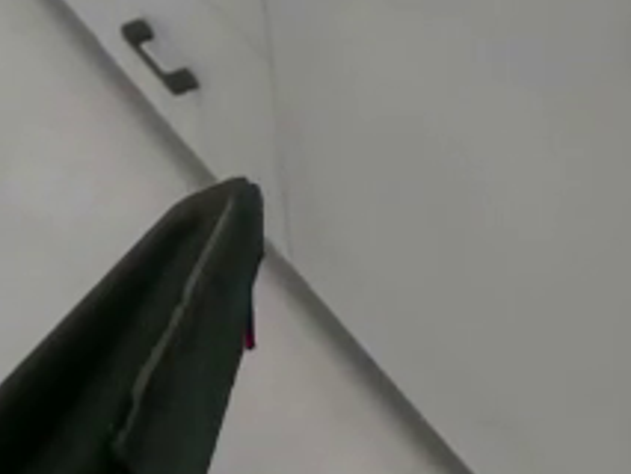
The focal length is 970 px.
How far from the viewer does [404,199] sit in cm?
63.3

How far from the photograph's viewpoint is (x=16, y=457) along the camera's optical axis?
0.096 meters

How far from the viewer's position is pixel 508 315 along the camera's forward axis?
57.8 centimetres

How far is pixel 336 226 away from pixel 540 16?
35.5 centimetres

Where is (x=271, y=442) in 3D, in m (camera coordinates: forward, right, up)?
(0.903, -0.035, -0.183)

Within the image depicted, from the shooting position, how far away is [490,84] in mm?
488

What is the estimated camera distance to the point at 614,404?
0.515 meters

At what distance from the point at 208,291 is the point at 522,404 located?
1.733 feet

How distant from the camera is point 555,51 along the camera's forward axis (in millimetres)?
428

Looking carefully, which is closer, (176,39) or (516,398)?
(516,398)

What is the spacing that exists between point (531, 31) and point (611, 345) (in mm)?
171

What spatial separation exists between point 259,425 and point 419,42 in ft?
1.583

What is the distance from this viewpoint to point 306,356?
960mm

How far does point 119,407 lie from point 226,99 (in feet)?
2.522

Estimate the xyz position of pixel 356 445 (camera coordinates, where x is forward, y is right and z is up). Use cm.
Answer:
(89.2, 4.0, -18.7)

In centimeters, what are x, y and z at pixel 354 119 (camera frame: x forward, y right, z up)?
(65.0, 2.7, 7.8)

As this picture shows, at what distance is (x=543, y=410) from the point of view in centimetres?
59.1

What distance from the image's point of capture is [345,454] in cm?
88.6

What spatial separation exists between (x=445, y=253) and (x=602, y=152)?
0.200m
